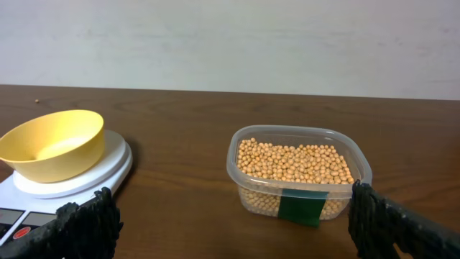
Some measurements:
- Give me the side offset to the pale yellow bowl @ (x=52, y=147), measured from the fingertips.
- 258 millimeters to the left.
- sideways move needed to align with the scale @ (x=31, y=198)?
- Estimate: 244 millimeters to the left.
- how far forward must the claw go to be level with the pale yellow bowl @ (x=52, y=147)
- The pale yellow bowl @ (x=52, y=147): 221 millimeters.
- How far is the scale @ (x=31, y=198) in front of your fingers, counting only the direction they point?
- 150 millimeters ahead.
